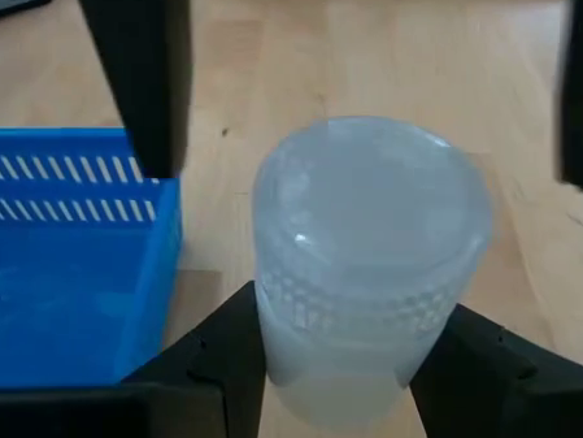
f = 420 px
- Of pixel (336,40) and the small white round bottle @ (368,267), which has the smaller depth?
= small white round bottle @ (368,267)
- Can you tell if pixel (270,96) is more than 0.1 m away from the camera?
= yes
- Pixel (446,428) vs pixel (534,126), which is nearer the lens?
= pixel (446,428)
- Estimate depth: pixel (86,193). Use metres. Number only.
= 0.185
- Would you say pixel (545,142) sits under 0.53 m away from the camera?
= yes
